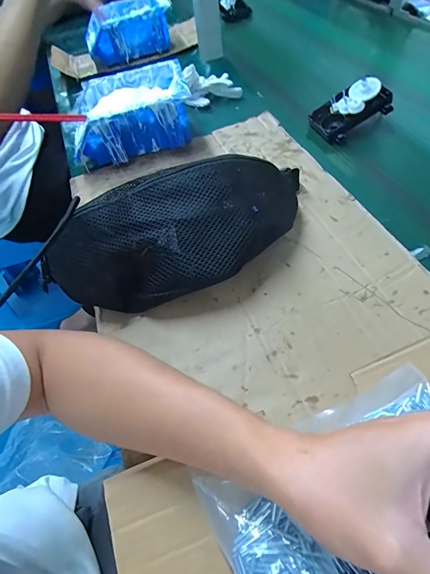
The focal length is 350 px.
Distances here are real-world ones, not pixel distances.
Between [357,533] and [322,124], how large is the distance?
515 mm

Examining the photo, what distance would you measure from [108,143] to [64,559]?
1.571 ft

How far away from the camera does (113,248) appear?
0.33 meters

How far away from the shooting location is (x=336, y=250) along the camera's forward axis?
0.38 metres

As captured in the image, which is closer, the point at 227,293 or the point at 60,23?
the point at 227,293

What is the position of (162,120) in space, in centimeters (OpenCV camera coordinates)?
(-7.2, -22.9, 47.9)

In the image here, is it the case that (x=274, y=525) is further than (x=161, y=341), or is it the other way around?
(x=161, y=341)

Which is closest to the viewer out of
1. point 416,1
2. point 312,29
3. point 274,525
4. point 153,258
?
point 274,525

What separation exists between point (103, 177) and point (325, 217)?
31.9 cm

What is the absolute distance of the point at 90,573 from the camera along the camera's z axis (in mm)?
320

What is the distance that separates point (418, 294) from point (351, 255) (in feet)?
0.24

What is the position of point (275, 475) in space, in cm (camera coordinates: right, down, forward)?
(3.1, 9.7, 17.9)

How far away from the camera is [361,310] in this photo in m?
0.33

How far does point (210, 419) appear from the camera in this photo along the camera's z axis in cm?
21.3

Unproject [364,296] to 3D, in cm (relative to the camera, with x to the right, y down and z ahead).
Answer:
(14.6, 0.9, 34.0)

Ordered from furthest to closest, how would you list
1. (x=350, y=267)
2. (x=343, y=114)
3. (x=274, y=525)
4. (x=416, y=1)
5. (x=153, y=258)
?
(x=416, y=1) > (x=343, y=114) > (x=350, y=267) > (x=153, y=258) > (x=274, y=525)

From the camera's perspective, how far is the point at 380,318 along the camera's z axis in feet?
1.07

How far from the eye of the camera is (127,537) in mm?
248

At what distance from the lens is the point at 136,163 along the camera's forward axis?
20.37 inches

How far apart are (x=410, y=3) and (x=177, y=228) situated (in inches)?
32.44

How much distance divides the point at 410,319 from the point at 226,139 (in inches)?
14.24

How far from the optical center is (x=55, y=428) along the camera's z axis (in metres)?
1.03

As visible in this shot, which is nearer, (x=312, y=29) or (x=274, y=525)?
(x=274, y=525)
